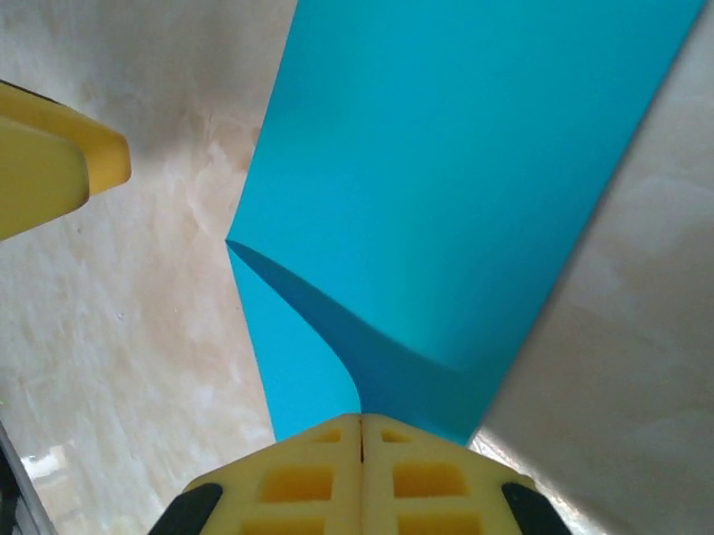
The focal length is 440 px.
In the real scene, the point at (328, 400) and the point at (485, 441) are separated by 4.6 cm, point to point.
Comparing how far the point at (376, 197) and the point at (105, 193) are from the camera, the farther is the point at (105, 193).
Measured point to point, the point at (286, 308) and the point at (494, 18) are 9.4 cm apart.
In camera coordinates, the point at (109, 60) has a depth of 19.8 cm.
Depth-wise, of the point at (328, 400) and the point at (485, 441), the nearer is the point at (485, 441).
distance from the point at (109, 60) to the point at (376, 197) is roughly 16.4 cm
Measured from the camera, the farther of the point at (286, 308) and the point at (494, 18) is the point at (286, 308).
